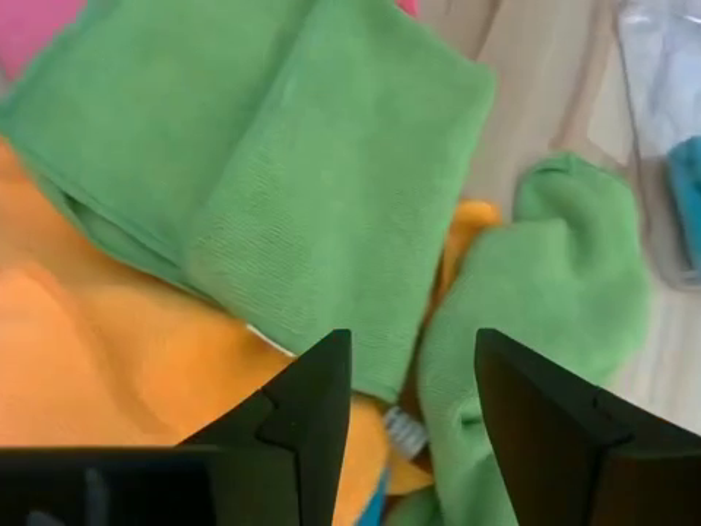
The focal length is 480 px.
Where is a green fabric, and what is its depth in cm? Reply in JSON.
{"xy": [241, 132], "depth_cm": 21.2}
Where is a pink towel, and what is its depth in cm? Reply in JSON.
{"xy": [18, 24], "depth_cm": 19.8}
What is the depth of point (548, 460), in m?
0.077
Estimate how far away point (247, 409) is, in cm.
6.7
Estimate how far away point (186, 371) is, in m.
0.167
